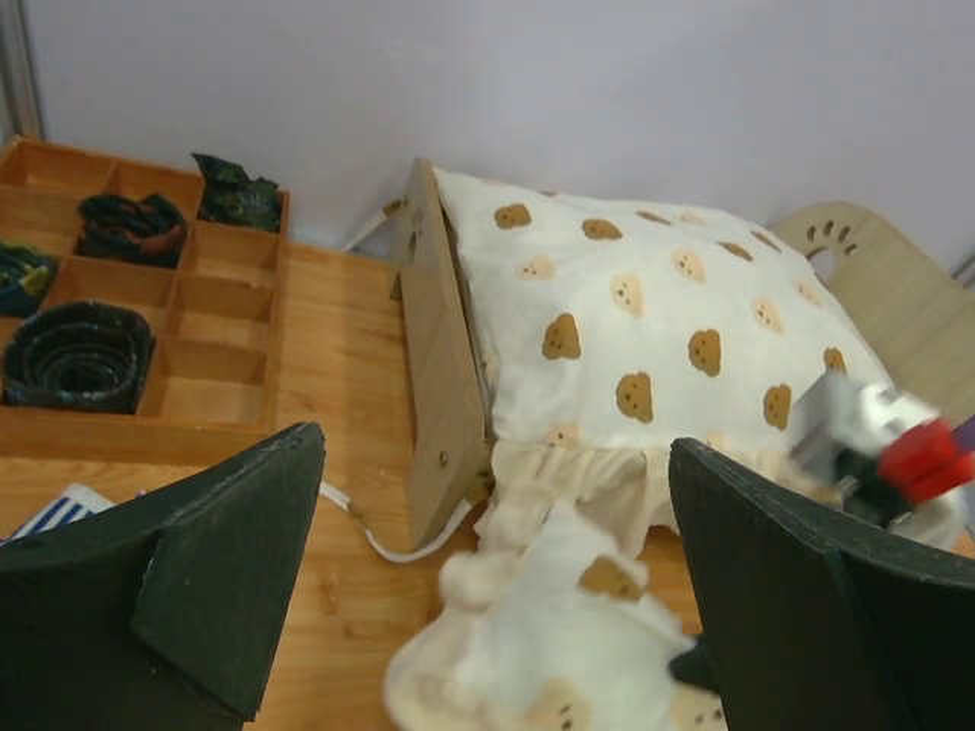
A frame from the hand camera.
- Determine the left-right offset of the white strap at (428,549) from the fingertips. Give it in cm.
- left 5.2cm
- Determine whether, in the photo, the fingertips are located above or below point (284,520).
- above
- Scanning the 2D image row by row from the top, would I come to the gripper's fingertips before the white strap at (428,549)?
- yes
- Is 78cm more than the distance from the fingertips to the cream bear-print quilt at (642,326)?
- yes
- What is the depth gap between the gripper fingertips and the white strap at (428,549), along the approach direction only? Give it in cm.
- approximately 9.9cm
